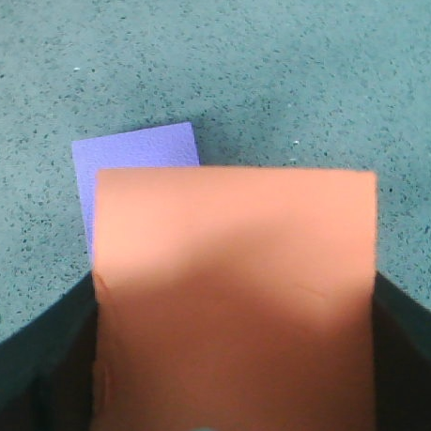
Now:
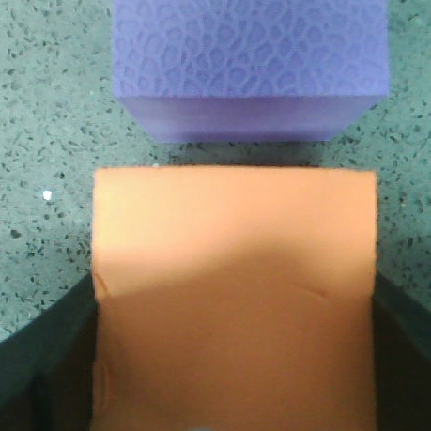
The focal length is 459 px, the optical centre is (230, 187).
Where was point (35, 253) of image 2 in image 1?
hidden
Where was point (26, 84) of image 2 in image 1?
[34, 246]
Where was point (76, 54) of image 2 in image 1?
[61, 224]
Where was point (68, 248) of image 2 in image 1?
hidden
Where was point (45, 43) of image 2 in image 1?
[42, 220]
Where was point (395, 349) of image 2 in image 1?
on the gripper
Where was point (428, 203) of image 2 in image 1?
hidden
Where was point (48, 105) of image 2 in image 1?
[49, 256]
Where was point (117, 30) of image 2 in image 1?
[87, 232]
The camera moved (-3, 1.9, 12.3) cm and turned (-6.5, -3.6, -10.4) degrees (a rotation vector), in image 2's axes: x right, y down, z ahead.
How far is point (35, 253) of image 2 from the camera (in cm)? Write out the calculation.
Same point in image 1: hidden, so can't triangulate
Depth ≈ 15.7 cm
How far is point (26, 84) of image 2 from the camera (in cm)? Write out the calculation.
Same point in image 1: (34, 246)
Lens distortion: small
Without the rotation = (34, 246) rotated by (6.5, 3.6, 10.4) degrees = (65, 160)
Disparity in y = 160 - 84 = 76 px
Pixels from centre = 160 - 187 = -27 px
Depth = (focal length · move down - pixels from centre · move ahead) / disparity = (459 · 1.9 - (-27) · 12.3) / 76 = (872.1 - (-332.1)) / 76 = 1204.2 / 76 = 15.8 cm
